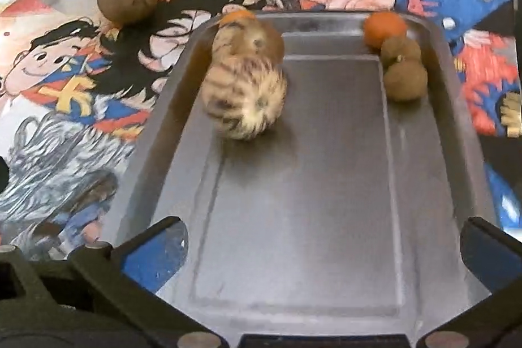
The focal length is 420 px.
In the wrist camera image, which vertical direction is the metal tray at (323, 228) from the small brown round fruit at (405, 80)? Reply with down or up. -> Down
relative to the small brown round fruit at (405, 80), is the metal tray at (323, 228) left or right in the picture? -> Left
Is the small brown round fruit at (405, 80) thinner than 0.52 inches across? Return a boolean. -> False
